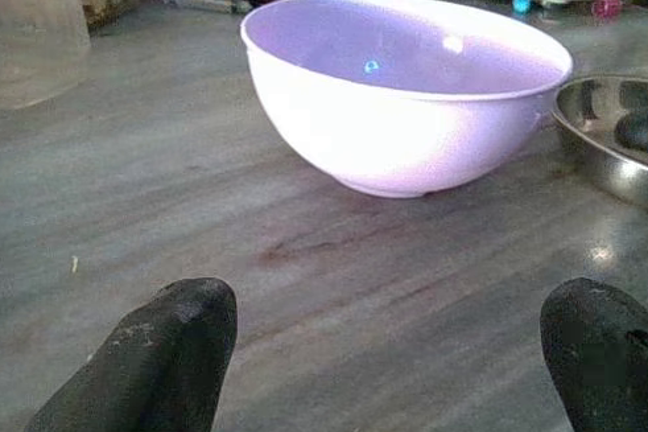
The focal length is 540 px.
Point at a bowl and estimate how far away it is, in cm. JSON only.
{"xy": [405, 95], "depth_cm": 17.4}
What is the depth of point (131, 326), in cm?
7.7
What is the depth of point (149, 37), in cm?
38.5
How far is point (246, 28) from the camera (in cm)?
22.0
